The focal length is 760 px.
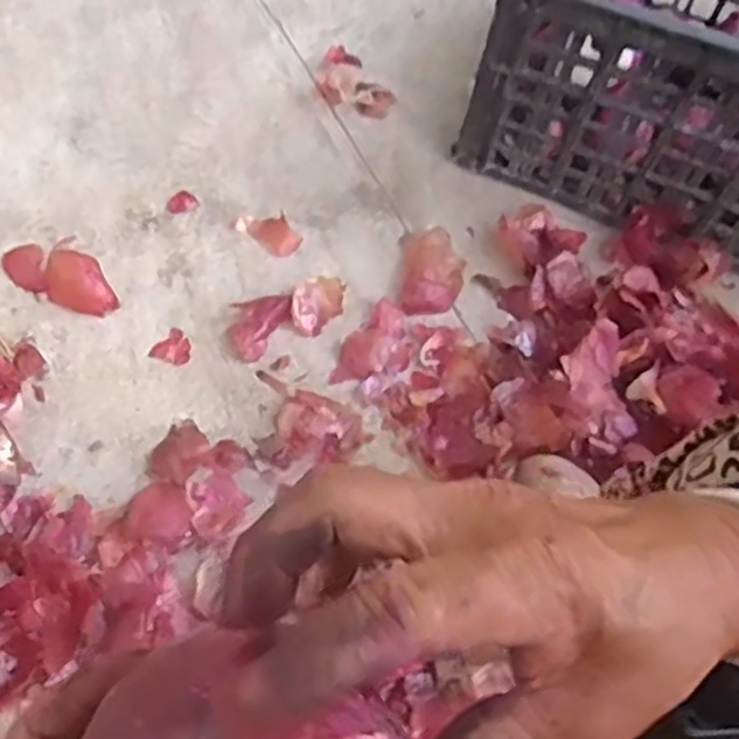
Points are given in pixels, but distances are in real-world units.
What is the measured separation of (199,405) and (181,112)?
1.380 ft

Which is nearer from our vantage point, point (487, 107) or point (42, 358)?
point (42, 358)

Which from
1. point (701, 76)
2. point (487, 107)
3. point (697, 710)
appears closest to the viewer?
point (697, 710)

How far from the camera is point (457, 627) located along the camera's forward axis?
169 millimetres

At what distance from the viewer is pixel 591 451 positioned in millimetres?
782

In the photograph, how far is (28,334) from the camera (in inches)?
32.53

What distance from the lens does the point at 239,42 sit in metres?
1.066

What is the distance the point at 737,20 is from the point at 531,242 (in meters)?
0.348

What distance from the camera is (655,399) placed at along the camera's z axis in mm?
810

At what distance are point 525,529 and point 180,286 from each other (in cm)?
75.1

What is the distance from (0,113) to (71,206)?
186 millimetres

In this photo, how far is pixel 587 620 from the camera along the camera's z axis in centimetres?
19.4

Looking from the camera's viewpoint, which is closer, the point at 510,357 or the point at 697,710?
the point at 697,710

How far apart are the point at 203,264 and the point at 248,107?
0.240 m

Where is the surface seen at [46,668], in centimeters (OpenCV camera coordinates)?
(-30.2, 27.9, 65.1)

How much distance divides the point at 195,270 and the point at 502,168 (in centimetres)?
39.3

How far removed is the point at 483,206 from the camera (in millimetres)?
960

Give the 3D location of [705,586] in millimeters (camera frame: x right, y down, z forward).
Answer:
(90, 61, 221)

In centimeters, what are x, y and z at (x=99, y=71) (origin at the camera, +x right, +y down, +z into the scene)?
(-36.9, -39.3, 102.1)

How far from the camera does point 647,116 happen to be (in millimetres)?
866

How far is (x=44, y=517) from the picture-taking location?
72.6cm

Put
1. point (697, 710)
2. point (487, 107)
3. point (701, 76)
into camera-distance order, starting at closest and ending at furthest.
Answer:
point (697, 710) < point (701, 76) < point (487, 107)
